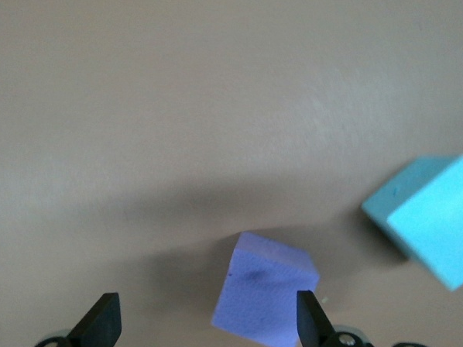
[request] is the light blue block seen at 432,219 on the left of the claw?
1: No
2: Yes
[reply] 1
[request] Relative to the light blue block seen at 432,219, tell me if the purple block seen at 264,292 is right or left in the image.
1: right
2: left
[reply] 2
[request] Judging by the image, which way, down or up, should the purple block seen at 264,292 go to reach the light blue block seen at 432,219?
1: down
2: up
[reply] 2
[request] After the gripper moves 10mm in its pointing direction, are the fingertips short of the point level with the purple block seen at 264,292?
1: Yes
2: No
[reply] 1
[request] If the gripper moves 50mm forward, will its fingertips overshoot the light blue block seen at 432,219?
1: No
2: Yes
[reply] 2
